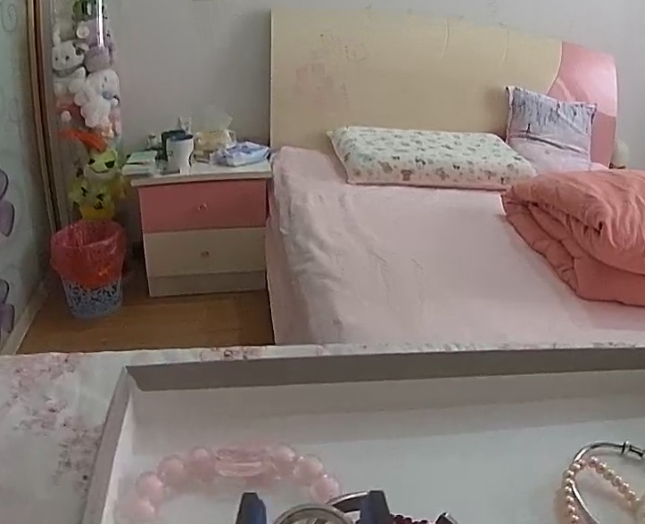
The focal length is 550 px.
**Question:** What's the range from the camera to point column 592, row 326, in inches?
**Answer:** It's about 39.6 in away.

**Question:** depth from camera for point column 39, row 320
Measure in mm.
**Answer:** Approximately 1750 mm.

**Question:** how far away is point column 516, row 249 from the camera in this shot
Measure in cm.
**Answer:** I'd estimate 132.4 cm.

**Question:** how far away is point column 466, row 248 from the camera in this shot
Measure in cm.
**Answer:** About 129.6 cm.

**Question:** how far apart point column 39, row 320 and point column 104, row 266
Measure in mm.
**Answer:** I'd say 335 mm.

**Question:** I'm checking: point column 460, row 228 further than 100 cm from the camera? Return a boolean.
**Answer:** true

